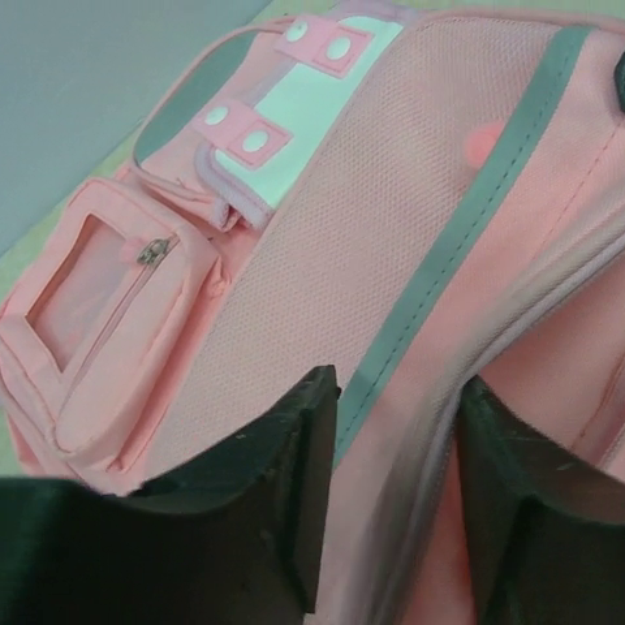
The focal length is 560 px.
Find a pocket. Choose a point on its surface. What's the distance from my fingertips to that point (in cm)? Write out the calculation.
Where the fingertips would meet: at (390, 385), depth ≈ 14.9 cm
Pocket: at (103, 298), depth ≈ 26.2 cm
Ahead = object depth − fingertip depth = 26.2 − 14.9 = 11.3 cm
Right of the fingertips ≈ -13.5 cm
Down from the fingertips ≈ -2.6 cm
Total distance = √(ahead² + right² + down²) = √(11.3² + (-13.5)² + (-2.6)²) = 17.8 cm
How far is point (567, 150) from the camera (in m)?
0.15
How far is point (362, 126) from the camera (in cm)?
19.8
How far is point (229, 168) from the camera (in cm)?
25.1
